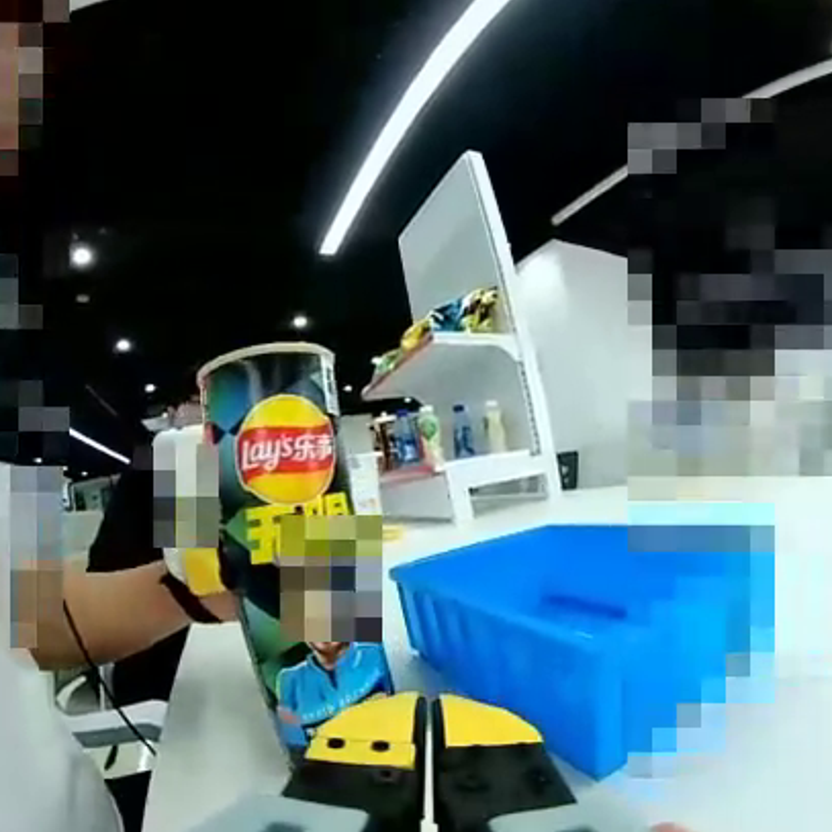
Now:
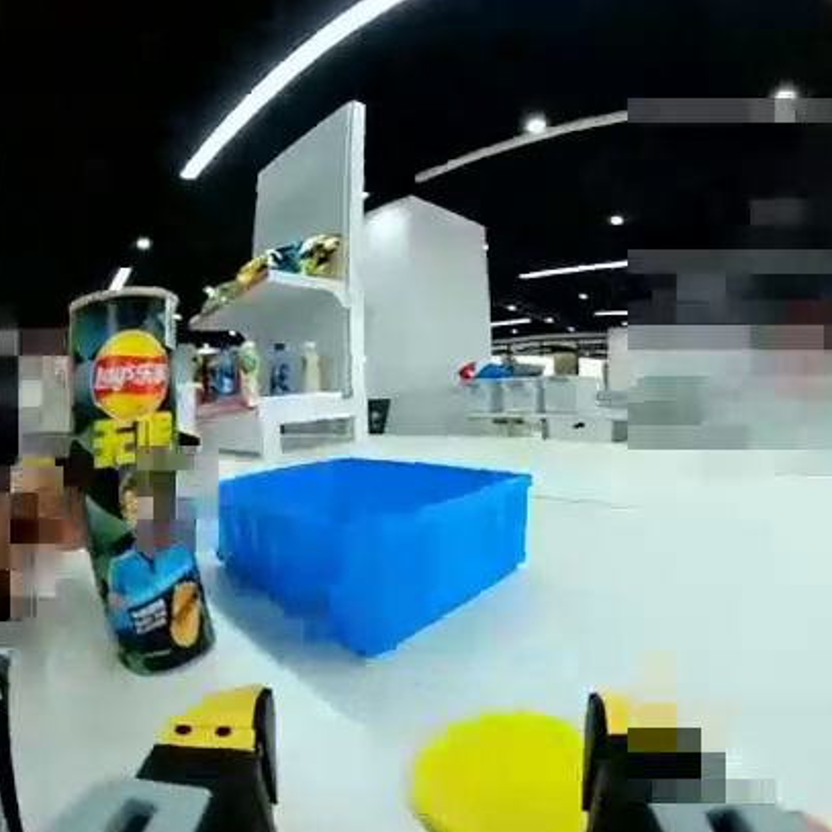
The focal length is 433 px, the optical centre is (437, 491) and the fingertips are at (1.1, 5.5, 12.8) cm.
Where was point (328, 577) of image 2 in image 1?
[553, 684]
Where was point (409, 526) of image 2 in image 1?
[645, 623]
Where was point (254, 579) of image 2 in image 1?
[460, 679]
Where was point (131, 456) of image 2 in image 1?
[297, 549]
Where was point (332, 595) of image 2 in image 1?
[557, 708]
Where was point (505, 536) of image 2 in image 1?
[745, 613]
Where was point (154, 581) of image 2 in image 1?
[334, 695]
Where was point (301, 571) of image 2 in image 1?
[519, 674]
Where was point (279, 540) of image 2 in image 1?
[486, 636]
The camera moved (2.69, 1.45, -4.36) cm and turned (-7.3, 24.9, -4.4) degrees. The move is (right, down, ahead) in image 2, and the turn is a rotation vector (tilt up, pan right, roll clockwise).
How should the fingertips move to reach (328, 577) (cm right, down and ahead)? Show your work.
Match in image 1: (553, 684)
Lens distortion: too large to triangulate
Depth by eye ~ 22.3 cm
Right of the camera ~ -5.9 cm
Down from the camera ~ 4.6 cm
From the fingertips = (right, down, depth) - fingertips = (-5.9, 4.6, 22.3) - (1.1, 5.5, 12.8) = (-7.0, -0.9, 9.5) cm
Is that point where the fingertips would close? no
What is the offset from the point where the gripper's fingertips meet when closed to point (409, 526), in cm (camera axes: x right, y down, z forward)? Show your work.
Match in image 1: (645, 623)
Lens distortion: too large to triangulate
Depth by eye ~ 21.4 cm
Right of the camera = (x - centre x) * depth / focal length = (409 - 437) * 21.4 / 433 = -1.4 cm
Down from the camera = (y - centre y) * depth / focal length = (526 - 491) * 21.4 / 433 = 1.7 cm
From the fingertips = (right, down, depth) - fingertips = (-1.4, 1.7, 21.4) - (1.1, 5.5, 12.8) = (-2.5, -3.8, 8.6) cm
Is that point where the fingertips would close? no
